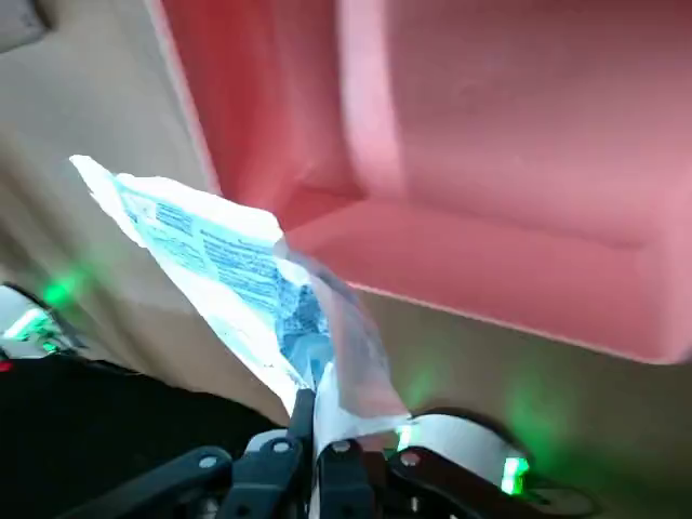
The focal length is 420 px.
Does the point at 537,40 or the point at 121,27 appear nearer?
the point at 537,40

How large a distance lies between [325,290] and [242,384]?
0.768 m

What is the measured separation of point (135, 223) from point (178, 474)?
115 millimetres

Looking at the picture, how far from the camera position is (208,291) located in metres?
0.178

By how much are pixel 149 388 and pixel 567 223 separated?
3.211 ft

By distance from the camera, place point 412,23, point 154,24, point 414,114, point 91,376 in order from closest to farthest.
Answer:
point 412,23 < point 414,114 < point 154,24 < point 91,376

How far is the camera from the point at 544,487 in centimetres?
63.6

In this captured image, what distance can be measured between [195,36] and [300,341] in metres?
0.179

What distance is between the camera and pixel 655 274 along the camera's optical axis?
292mm

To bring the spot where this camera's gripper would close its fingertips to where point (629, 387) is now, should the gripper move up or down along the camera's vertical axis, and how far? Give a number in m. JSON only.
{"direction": "down", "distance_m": 0.074}

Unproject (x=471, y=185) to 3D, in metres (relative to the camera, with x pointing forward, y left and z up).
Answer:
(0.335, -0.100, 0.061)

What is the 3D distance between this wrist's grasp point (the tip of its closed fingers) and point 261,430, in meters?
0.813

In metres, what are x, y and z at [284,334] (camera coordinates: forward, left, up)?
(0.165, 0.025, -0.029)

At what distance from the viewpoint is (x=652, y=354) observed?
0.828ft

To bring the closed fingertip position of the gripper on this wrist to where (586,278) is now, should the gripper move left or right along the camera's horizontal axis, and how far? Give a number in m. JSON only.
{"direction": "right", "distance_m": 0.178}

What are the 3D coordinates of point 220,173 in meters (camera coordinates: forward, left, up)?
(0.275, 0.084, 0.058)

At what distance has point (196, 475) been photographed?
97 millimetres

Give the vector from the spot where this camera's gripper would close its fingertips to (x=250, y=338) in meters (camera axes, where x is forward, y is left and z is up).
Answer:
(0.023, 0.033, 0.021)

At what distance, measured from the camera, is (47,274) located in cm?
86.8

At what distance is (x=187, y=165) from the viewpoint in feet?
1.510

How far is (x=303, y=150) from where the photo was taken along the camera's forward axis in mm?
356

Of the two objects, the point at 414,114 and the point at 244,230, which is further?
the point at 414,114

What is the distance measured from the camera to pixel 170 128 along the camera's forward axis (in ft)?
1.411

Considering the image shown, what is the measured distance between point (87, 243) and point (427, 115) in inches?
24.71

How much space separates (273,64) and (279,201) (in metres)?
0.104

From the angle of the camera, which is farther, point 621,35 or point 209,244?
point 621,35

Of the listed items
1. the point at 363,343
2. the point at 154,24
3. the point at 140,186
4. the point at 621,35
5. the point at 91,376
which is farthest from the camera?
the point at 91,376
